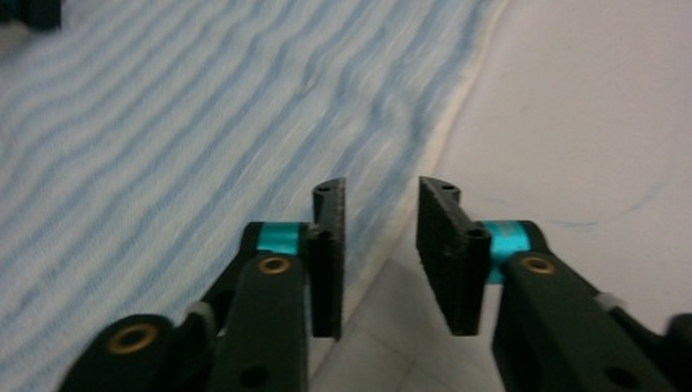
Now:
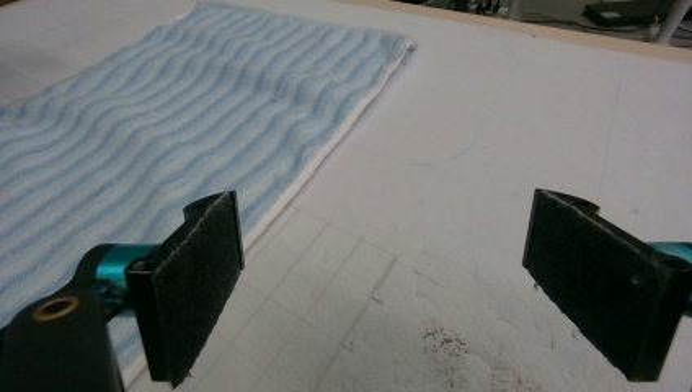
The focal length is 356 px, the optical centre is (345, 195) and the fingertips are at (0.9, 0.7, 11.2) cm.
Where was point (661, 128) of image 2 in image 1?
out of view
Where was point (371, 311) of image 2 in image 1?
out of view
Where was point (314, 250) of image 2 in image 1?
out of view
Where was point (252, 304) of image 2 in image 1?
out of view
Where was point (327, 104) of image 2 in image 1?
[397, 103]
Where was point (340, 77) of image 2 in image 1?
[409, 34]
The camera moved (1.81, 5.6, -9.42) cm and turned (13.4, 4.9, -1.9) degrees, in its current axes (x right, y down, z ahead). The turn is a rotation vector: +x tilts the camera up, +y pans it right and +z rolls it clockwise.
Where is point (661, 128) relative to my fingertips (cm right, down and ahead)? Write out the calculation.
Match in image 1: out of view, so can't triangulate
Depth ≈ 21.5 cm
Right of the camera ≈ 19.3 cm
Down from the camera ≈ -4.1 cm
Offset = (right, down, depth) − fingertips = (19.3, -4.1, 21.5) − (0.9, 0.7, 11.2) = (18.4, -4.8, 10.3) cm
Between the fingers? no
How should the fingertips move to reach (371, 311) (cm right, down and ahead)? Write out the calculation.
Match in image 1: out of view, so can't triangulate
Depth ≈ 14.9 cm
Right of the camera = (x − centre x) × depth ÷ focal length = (371 − 345) × 14.9 ÷ 356 = 1.1 cm
Down from the camera = (y − centre y) × depth ÷ focal length = (311 − 195) × 14.9 ÷ 356 = 4.9 cm
Offset = (right, down, depth) − fingertips = (1.1, 4.9, 14.9) − (0.9, 0.7, 11.2) = (0.2, 4.2, 3.7) cm
Between the fingers? no
